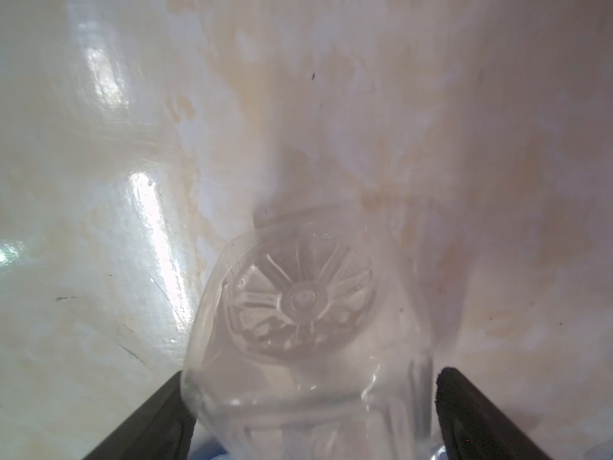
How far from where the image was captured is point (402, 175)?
10.5 cm

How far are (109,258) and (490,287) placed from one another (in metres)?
0.164

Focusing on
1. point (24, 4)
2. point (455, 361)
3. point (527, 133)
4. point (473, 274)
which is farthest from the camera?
point (455, 361)

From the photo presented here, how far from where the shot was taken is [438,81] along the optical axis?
9.2 centimetres

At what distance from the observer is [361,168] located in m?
0.103

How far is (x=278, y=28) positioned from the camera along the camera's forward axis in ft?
0.277

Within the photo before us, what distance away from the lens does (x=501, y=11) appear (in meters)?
0.084

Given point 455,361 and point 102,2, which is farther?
point 455,361

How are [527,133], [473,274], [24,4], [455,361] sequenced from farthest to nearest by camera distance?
[455,361]
[473,274]
[527,133]
[24,4]

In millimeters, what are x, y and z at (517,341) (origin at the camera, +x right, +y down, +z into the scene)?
(110, 54, 146)

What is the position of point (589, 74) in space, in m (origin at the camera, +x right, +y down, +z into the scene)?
(0.096, -0.049, 0.093)

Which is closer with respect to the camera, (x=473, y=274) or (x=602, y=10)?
(x=602, y=10)

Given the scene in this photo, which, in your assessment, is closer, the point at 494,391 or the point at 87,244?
the point at 87,244

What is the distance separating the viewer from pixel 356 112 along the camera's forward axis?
0.313 ft

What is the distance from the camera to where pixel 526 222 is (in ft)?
0.381

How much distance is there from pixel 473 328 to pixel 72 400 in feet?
0.671

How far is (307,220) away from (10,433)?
7.66 inches

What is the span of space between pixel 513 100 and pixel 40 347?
0.216m

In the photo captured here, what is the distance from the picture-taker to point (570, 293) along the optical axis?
134 mm

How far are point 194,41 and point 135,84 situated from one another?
0.023m

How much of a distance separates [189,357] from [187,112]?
0.230ft

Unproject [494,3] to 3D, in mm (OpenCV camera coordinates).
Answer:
(57, -64, 83)

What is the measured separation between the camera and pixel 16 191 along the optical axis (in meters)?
0.102
